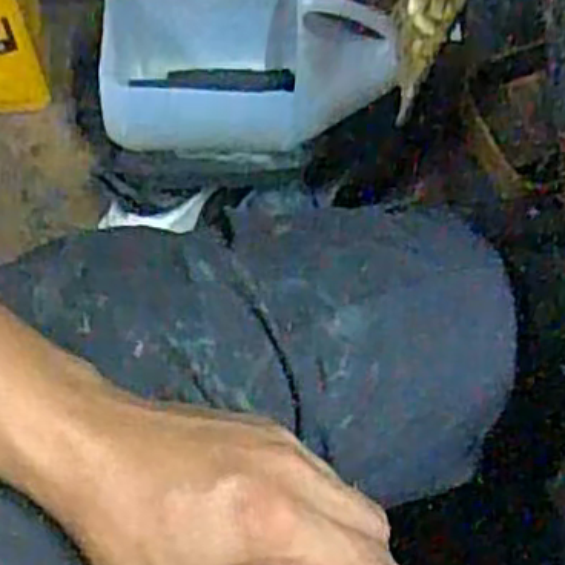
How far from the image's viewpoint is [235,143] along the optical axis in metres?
0.890

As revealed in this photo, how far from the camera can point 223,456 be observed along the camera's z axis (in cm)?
34.6

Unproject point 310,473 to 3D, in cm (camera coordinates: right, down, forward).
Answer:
(1.1, 7.2, 35.2)

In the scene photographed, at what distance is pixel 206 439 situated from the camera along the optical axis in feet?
1.158

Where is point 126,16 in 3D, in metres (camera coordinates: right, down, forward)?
(-0.141, -0.236, 0.906)

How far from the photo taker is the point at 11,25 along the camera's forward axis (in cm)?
91.2

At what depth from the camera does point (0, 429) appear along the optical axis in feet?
1.094

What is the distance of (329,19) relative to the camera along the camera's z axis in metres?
0.849

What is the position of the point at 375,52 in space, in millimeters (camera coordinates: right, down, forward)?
(78, -190, 841)

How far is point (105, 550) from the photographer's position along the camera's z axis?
0.339 metres

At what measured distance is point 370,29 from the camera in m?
0.838

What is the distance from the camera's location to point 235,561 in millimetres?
331
